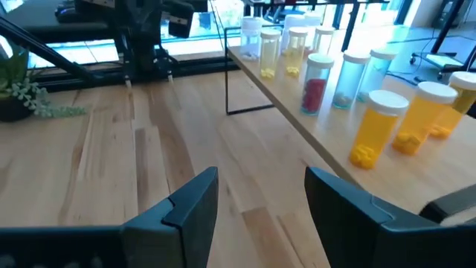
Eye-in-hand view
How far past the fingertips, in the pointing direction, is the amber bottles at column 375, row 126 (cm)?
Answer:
7.6 cm
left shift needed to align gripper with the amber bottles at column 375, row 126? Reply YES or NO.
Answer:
NO
